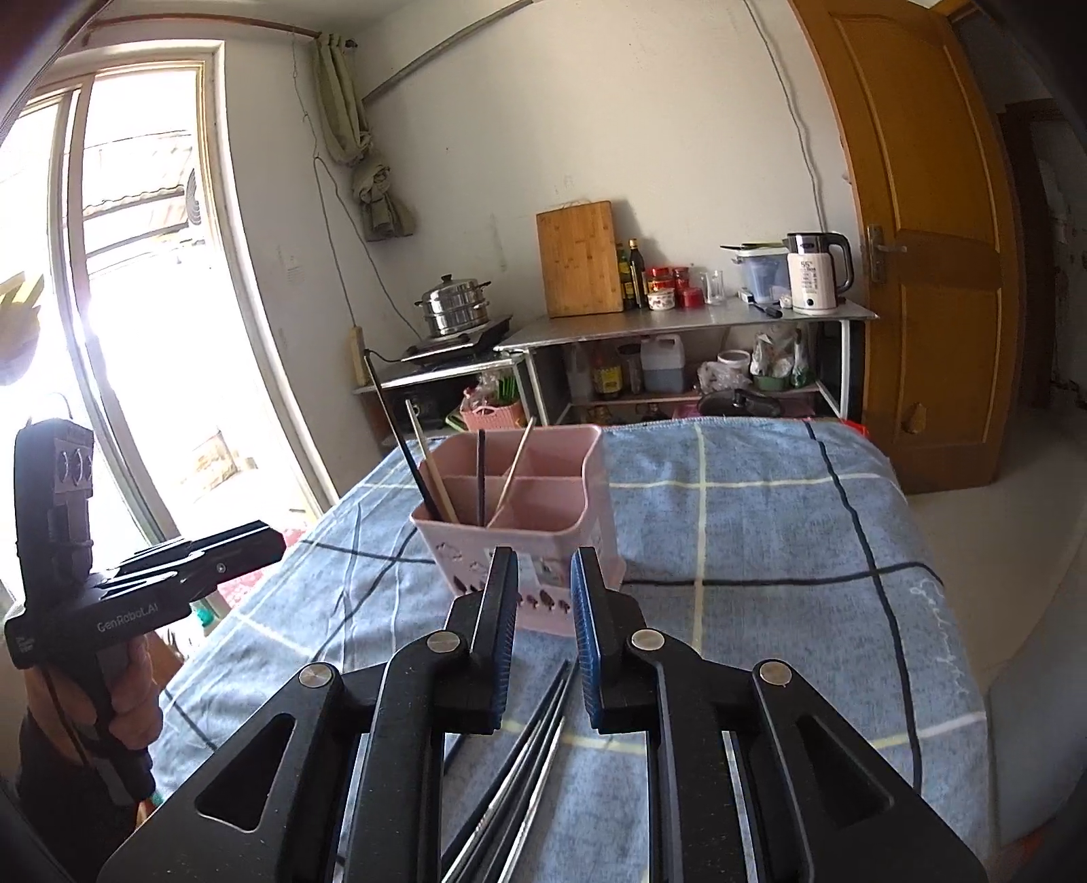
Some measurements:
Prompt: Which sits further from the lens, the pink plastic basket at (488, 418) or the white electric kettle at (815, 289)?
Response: pink plastic basket

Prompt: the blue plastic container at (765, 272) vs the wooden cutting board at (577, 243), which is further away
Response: wooden cutting board

